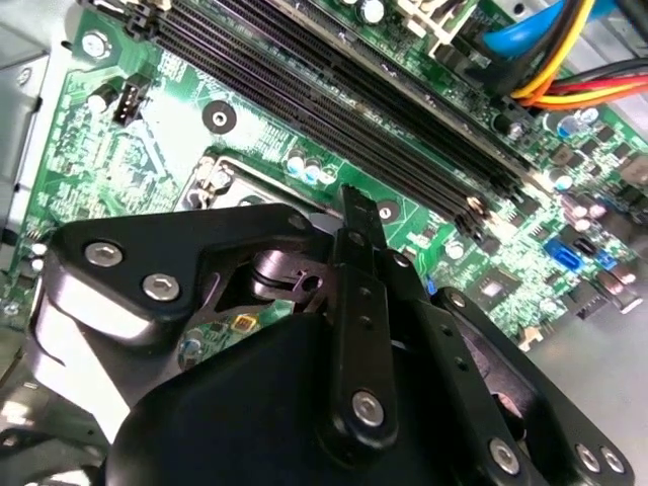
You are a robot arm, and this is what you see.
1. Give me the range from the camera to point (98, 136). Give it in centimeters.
14.4 cm, roughly.
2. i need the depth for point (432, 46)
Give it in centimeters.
12.1 cm or so.
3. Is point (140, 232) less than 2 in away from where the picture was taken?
no
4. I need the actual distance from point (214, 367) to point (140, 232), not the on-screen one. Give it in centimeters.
3.3 cm or so.
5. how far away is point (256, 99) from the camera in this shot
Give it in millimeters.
136 mm from the camera.
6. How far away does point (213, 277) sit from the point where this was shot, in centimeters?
It's 9.5 cm away.
